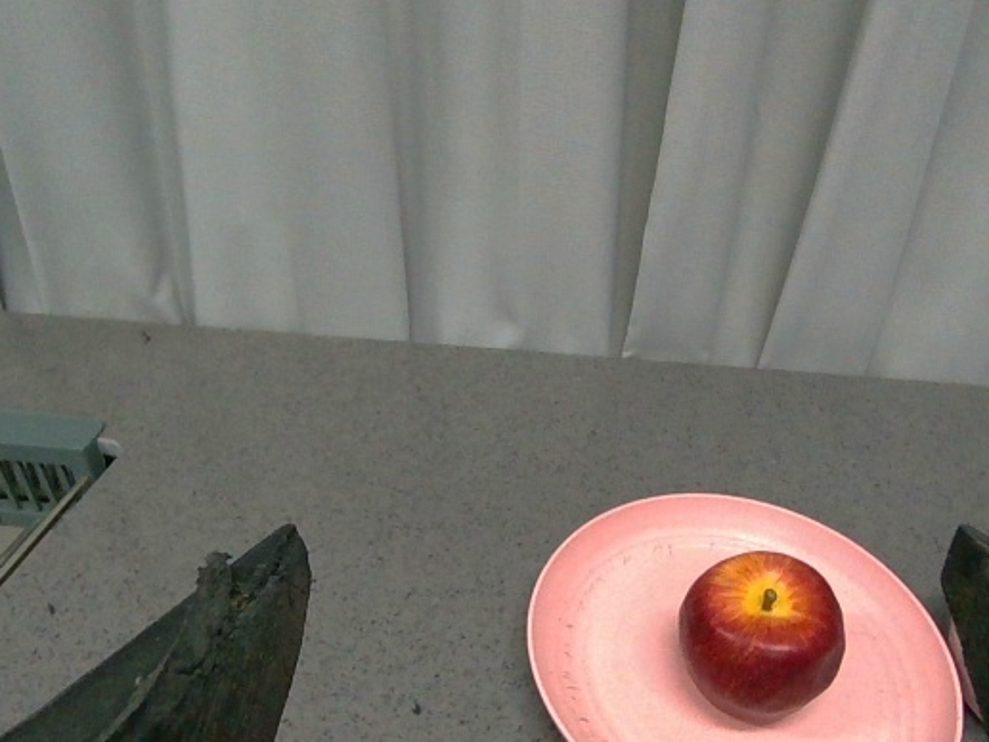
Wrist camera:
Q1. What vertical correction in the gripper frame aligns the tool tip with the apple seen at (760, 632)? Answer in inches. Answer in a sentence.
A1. The TCP, moving up or down in the end effector's frame to center on the apple seen at (760, 632), needs to go 8.0 inches down.

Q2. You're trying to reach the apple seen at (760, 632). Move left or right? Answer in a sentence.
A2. Relative to the end effector, the apple seen at (760, 632) falls on the right.

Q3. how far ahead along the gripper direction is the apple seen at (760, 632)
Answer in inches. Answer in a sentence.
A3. Depth-wise, along the approach, the apple seen at (760, 632) lies in front of the fingers by 7.1 inches.

